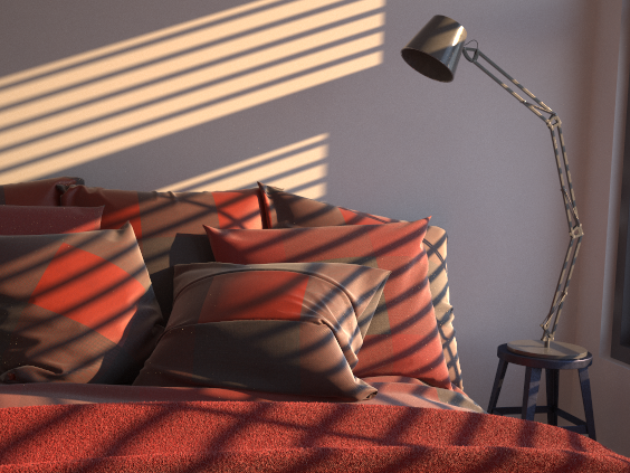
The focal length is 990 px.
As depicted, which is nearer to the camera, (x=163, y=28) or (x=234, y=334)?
(x=234, y=334)

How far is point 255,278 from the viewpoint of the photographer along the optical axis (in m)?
2.76

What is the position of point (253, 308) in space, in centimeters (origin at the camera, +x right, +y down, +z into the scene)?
(-16, 19, 264)

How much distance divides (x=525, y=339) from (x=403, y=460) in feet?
7.67

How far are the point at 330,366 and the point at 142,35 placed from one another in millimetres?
1534

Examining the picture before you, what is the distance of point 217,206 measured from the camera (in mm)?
3303

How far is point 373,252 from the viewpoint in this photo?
3.10 meters

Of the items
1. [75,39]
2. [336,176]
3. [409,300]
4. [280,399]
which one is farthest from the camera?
[336,176]

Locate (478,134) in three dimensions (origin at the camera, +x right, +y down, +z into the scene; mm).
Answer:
(634, -394, 3807)

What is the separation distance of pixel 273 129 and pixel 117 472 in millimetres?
2185

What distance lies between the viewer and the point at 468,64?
3769 mm

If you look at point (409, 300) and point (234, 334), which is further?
point (409, 300)

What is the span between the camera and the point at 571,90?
388 cm

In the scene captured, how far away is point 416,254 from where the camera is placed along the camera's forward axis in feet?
10.3

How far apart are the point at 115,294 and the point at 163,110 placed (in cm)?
95

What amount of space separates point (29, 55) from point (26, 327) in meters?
1.18

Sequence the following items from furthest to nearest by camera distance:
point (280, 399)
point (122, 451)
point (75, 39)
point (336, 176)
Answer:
point (336, 176) → point (75, 39) → point (280, 399) → point (122, 451)

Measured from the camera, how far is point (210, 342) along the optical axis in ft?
8.50

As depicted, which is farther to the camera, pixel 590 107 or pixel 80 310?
pixel 590 107

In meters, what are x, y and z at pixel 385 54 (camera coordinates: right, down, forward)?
(0.27, -0.68, 3.69)

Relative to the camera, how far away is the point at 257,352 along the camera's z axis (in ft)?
8.38

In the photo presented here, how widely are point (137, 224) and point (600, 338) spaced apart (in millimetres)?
1834

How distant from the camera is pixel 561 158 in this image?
390 centimetres
